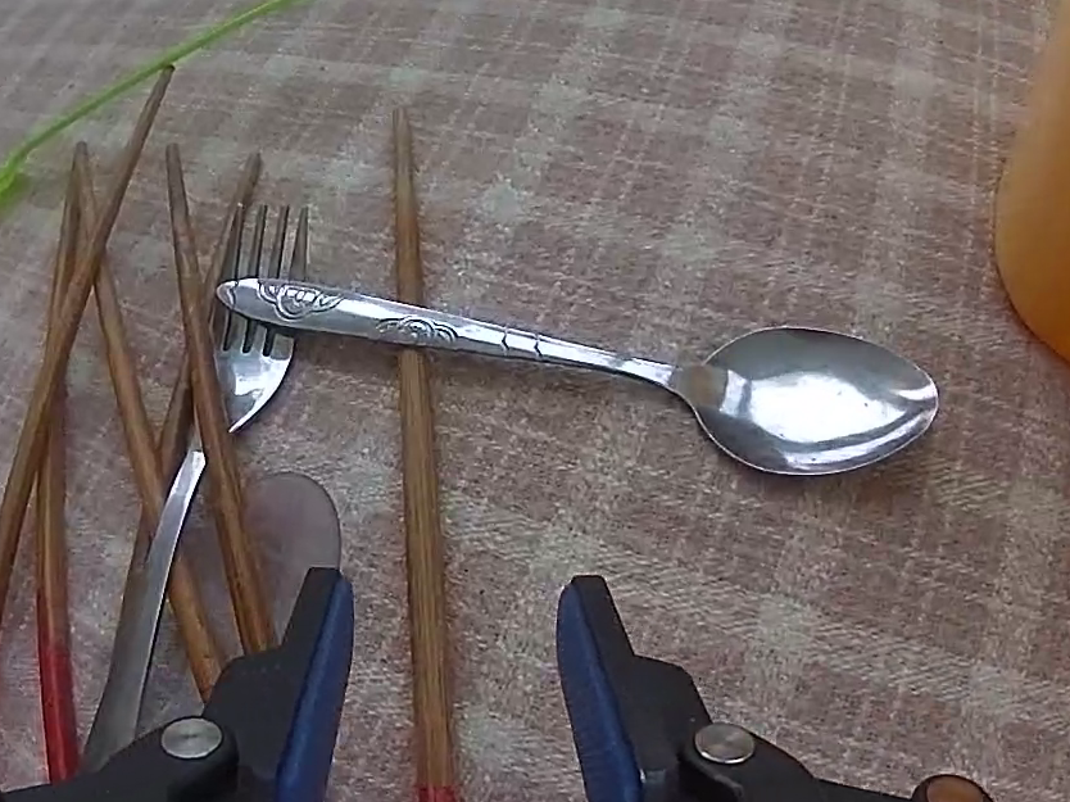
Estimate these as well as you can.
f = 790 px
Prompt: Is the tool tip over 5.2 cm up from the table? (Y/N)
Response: N

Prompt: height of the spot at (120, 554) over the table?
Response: 0.0 cm

